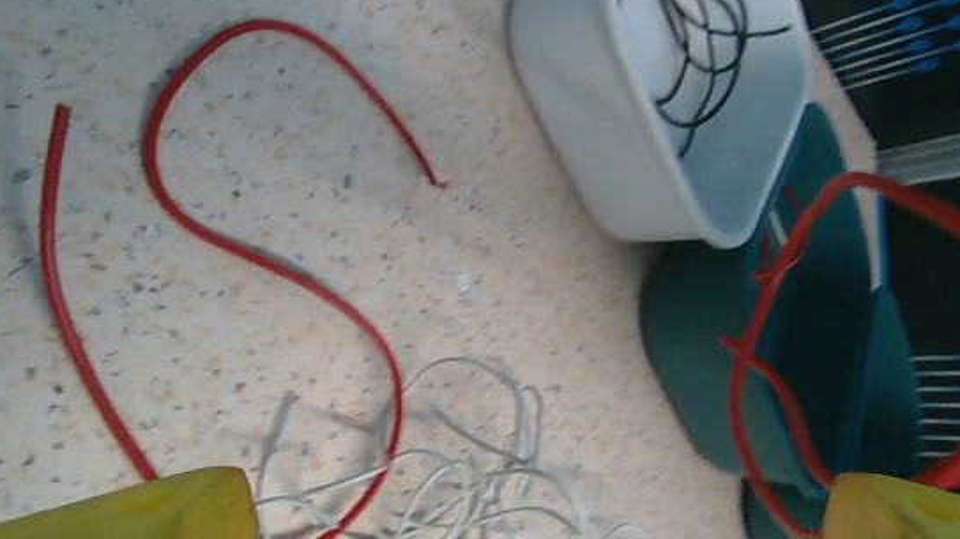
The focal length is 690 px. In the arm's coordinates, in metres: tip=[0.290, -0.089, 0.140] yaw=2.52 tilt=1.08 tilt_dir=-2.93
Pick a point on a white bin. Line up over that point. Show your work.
White bin: pixel (589, 53)
Where the gripper would land: (138, 464)
Error right in the image: about 0.133 m
Error up in the image: about 0.157 m
Image right, in the arm's axes = (cos(yaw), sin(yaw)) = (cos(2.52), sin(2.52)) = (-0.813, 0.582)
Image up, in the arm's axes = (-sin(yaw), cos(yaw)) = (-0.582, -0.813)
Move = error right * image right + error up * image up = 0.133 * (-0.813, 0.582) + 0.157 * (-0.582, -0.813) = (-0.200, -0.050) m
Target = tip + move = (0.290, -0.089) + (-0.200, -0.050) = (0.090, -0.139) m
Length of the move = sqrt((-0.200)^2 + (-0.050)^2) = 0.206 m
Lined up to begin with (within 0.02 m)? 0.206 >= 0.02, so no
